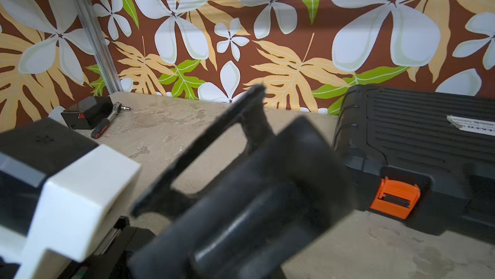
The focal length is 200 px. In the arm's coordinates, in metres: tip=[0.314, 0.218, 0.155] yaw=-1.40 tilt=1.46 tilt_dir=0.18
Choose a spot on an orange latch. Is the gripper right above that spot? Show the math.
Orange latch: at (398, 195)
Spot straight below the gripper: (230, 251)
Offset right in the image ≈ 0.185 m
Offset up in the image ≈ 0.106 m
Image right, in the arm's axes = (cos(yaw), sin(yaw)) = (cos(-1.40), sin(-1.40)) = (0.170, -0.985)
Image up, in the arm's axes = (-sin(yaw), cos(yaw)) = (0.985, 0.170)
Move = offset right · image right + offset up · image up = 0.185 · (0.170, -0.985) + 0.106 · (0.985, 0.170) = (0.136, -0.164) m
Goal = tip + move = (0.314, 0.218) + (0.136, -0.164) = (0.450, 0.054) m
Length of the move = √(0.136² + (-0.164)²) = 0.213 m
Lined up (within 0.02 m)? 0.213 ≥ 0.02, so no
